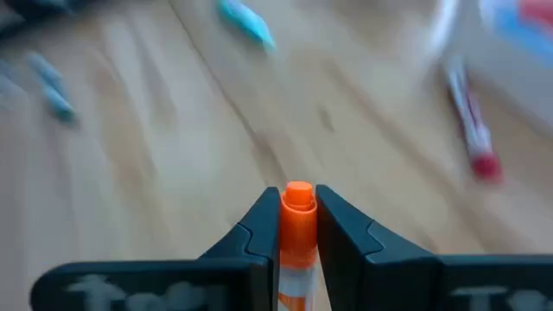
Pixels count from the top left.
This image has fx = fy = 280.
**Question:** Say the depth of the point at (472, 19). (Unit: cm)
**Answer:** about 24.9cm

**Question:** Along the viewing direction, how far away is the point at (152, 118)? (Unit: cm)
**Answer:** about 30.9cm

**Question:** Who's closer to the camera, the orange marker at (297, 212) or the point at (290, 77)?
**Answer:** the orange marker at (297, 212)

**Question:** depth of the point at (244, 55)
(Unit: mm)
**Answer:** about 335mm

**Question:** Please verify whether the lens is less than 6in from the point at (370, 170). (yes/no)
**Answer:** no

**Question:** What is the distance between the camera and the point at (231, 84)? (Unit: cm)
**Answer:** about 31.7cm

